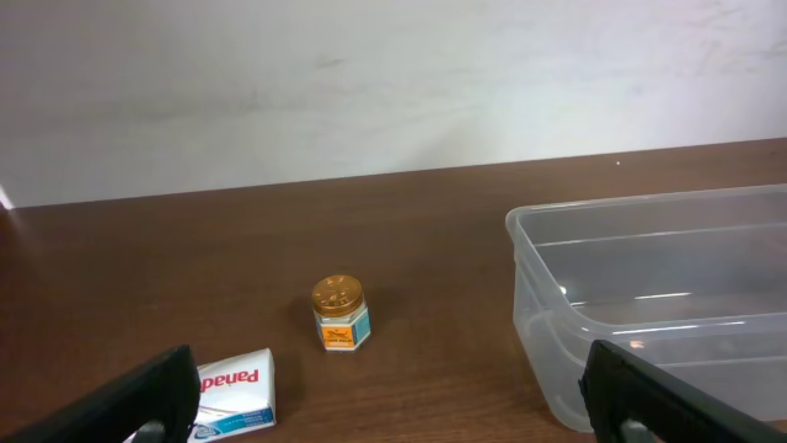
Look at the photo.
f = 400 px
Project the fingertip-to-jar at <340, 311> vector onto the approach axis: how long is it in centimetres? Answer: About 16.3 centimetres.
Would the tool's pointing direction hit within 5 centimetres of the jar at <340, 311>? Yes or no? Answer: No.
